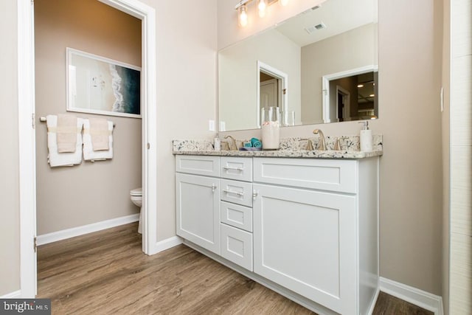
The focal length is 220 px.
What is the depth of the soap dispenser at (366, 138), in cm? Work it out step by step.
Opposite edges: (366, 120), (366, 151)
Physical span ≈ 19.1 cm
Span in the image = 151 - 120 = 31 px
Depth = focal length * physical span / span in the image = 220 * 19.1 / 31 = 135.5 cm
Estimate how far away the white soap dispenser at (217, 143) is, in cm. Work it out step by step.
Opposite edges: (217, 133), (217, 151)
Physical span ≈ 18.3 cm
Span in the image = 151 - 133 = 18 px
Depth = focal length * physical span / span in the image = 220 * 18.3 / 18 = 223.7 cm
